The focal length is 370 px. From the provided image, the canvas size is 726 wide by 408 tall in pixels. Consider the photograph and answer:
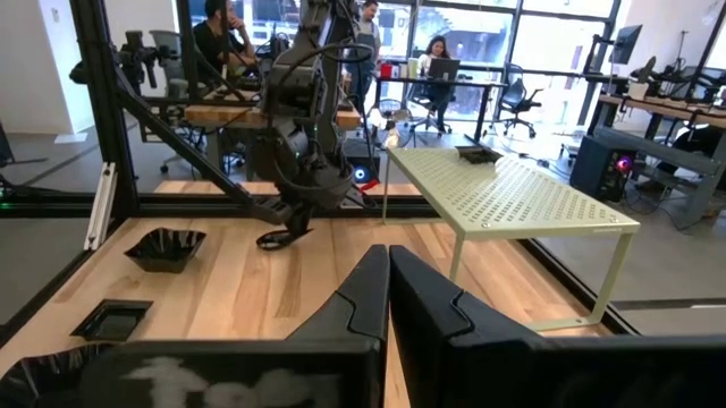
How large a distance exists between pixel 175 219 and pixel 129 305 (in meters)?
0.257

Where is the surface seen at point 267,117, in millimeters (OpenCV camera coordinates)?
(-127, -114, 494)

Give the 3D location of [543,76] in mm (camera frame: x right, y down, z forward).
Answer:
(2259, -1558, 4541)

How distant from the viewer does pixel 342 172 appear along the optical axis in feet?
1.895

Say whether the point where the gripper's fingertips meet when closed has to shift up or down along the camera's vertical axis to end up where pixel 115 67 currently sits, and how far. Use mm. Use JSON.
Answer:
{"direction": "up", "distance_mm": 231}

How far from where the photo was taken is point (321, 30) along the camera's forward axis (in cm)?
54.6

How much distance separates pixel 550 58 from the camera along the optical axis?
449.4 centimetres

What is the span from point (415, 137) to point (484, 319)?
4.178m

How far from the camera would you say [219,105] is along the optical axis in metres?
1.662

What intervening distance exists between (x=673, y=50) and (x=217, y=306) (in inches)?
227.68

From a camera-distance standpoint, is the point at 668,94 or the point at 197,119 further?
the point at 668,94

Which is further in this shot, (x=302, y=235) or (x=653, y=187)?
(x=653, y=187)

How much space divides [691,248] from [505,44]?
2.912 metres

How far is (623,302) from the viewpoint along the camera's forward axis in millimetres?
2008

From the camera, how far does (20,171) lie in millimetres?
2878

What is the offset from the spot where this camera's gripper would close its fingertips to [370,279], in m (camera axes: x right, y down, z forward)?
(-0.009, -0.002, -0.028)

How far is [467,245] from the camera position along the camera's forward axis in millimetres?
670

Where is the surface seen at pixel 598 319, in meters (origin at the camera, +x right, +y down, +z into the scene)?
(0.318, 0.157, 0.490)

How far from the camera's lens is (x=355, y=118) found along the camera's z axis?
163.1 centimetres

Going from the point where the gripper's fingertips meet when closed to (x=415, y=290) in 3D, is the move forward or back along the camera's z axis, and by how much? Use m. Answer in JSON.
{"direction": "back", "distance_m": 0.032}

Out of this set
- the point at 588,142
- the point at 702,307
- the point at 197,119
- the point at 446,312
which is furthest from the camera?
the point at 588,142

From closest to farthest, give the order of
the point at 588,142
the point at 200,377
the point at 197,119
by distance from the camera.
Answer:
the point at 200,377, the point at 197,119, the point at 588,142

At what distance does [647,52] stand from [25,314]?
5.732 m

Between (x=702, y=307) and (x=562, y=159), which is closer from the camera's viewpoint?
(x=702, y=307)

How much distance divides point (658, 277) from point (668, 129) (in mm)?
2043

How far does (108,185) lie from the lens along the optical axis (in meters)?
0.617

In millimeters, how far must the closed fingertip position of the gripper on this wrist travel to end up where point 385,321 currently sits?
45
